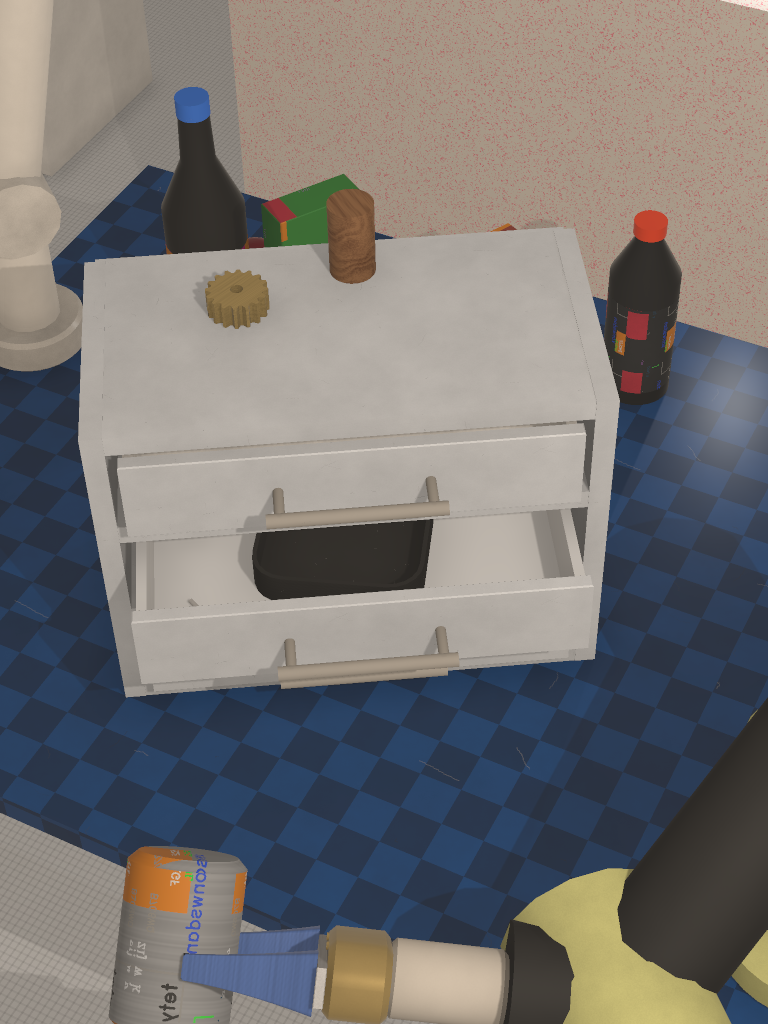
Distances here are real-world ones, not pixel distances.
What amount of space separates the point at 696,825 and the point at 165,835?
49.2cm

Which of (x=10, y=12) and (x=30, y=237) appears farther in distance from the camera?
(x=30, y=237)

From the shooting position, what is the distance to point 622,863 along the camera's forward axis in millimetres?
1418

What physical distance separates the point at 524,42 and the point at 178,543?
77.3 centimetres

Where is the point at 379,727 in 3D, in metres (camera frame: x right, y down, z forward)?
(-0.004, 0.174, 1.512)

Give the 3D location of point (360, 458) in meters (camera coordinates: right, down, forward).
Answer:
(-0.017, -0.039, 1.352)

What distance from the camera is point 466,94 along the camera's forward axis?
206.3cm

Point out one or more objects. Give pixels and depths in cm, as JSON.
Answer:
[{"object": "gear", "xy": [237, 299], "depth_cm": 140.8}, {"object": "cylinder", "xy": [351, 236], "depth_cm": 141.7}]

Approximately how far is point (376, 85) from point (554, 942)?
4.100ft

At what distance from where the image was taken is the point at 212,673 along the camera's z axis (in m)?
1.41

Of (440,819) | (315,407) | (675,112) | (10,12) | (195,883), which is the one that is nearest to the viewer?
(195,883)

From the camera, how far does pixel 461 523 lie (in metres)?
1.52

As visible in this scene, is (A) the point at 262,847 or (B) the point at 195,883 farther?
(A) the point at 262,847

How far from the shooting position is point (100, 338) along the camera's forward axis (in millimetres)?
1408

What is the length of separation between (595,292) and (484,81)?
0.28 m

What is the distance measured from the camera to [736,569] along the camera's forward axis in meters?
1.62

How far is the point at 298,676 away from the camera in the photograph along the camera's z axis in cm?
136.2

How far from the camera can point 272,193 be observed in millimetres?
2301
